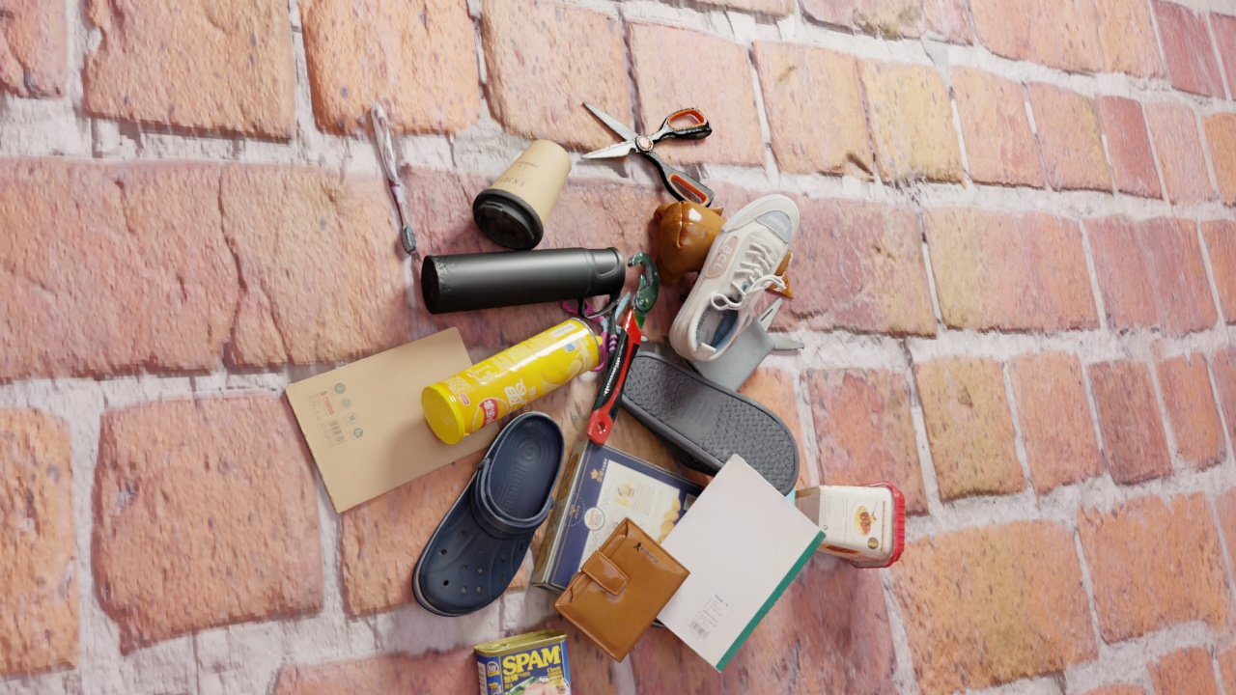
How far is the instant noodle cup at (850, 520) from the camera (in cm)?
120.9
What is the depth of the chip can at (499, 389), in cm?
102.6
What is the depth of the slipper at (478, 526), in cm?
98.1
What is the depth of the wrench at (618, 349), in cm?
111.2
